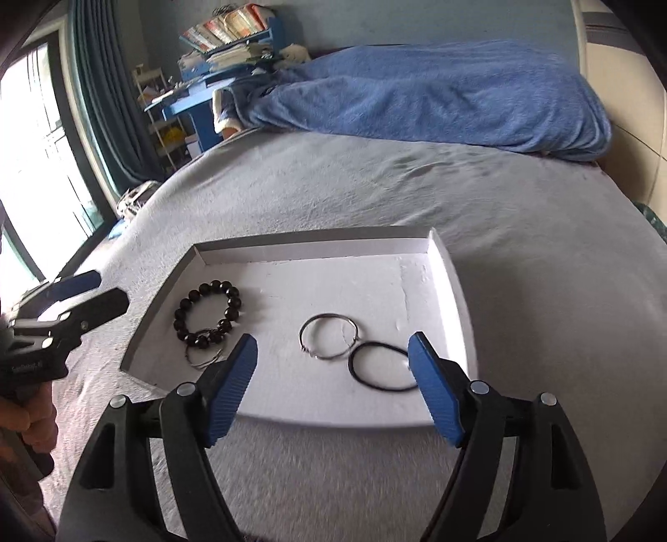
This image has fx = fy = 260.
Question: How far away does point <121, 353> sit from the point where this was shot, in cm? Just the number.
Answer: 22.3

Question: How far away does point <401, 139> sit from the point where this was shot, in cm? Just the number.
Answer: 65.0

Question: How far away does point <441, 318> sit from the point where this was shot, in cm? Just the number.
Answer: 20.5

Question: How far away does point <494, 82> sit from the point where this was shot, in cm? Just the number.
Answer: 48.7

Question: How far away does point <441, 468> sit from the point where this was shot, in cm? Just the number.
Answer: 12.2

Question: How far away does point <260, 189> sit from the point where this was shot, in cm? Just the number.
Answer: 45.7

